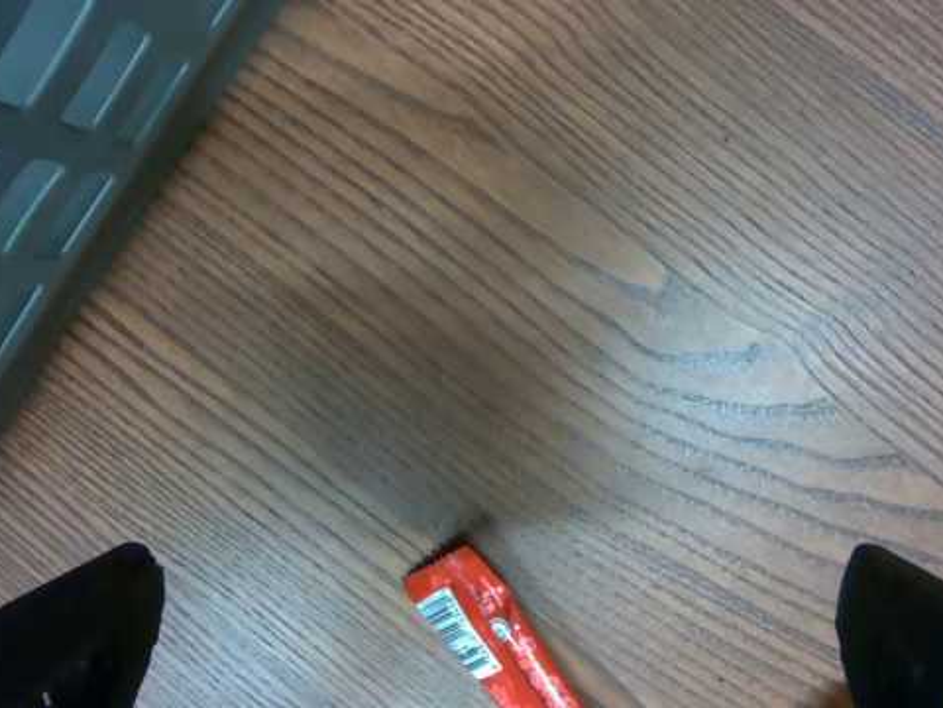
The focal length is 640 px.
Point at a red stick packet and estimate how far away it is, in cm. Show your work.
Position in the image: (460, 592)
Edge pixels: (464, 663), (524, 616)
Apparent size = √((524 − 464)² + (663 − 616)²) = 76 px
Physical size ≈ 2.6 cm
Distance = focal length × physical size ÷ apparent size = 640 × 2.6 ÷ 76 = 21.9 cm
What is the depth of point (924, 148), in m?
0.210
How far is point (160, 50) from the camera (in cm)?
16.5
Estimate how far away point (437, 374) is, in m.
0.222
